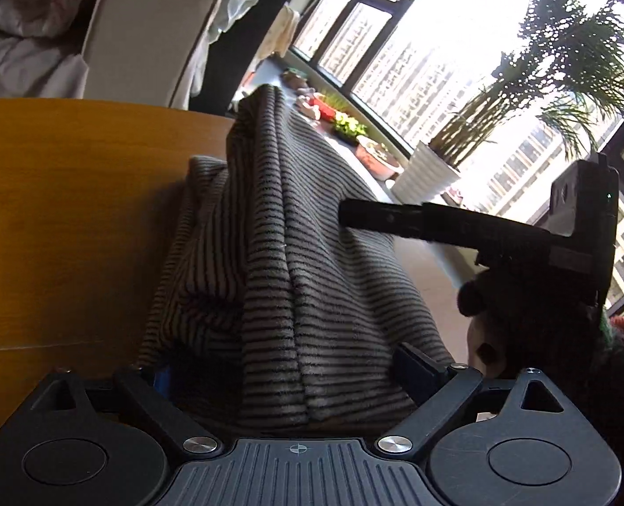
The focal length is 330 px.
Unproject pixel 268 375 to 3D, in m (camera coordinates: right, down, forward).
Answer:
(-0.013, 0.038, 0.098)

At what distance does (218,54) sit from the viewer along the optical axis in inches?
41.79

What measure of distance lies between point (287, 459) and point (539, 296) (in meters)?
0.179

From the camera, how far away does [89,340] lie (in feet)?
0.440

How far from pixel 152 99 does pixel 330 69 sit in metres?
2.949

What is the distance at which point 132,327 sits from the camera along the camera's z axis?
0.153m

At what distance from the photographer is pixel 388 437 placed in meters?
0.063

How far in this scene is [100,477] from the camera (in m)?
0.042

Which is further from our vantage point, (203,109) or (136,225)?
(203,109)

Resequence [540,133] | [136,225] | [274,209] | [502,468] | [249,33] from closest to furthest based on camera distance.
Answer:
[502,468] → [274,209] → [136,225] → [249,33] → [540,133]

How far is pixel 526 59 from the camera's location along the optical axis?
4.512 feet

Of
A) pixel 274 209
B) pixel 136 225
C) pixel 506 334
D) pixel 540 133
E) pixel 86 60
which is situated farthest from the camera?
pixel 540 133

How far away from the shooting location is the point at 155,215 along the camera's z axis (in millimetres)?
214

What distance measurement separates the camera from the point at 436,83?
2.193 metres

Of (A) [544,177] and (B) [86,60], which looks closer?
(B) [86,60]

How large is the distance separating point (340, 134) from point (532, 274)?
8.026ft

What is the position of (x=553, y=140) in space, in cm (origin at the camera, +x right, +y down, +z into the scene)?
(147.2, -70.1, 153.1)

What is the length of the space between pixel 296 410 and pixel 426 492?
0.057m

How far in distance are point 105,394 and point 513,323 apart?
203mm

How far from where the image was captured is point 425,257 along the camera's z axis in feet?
1.311

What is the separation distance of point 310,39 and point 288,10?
92.95 inches

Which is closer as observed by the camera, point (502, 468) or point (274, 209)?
point (502, 468)

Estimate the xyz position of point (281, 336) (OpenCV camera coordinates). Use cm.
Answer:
(-1.0, 2.7, 10.4)
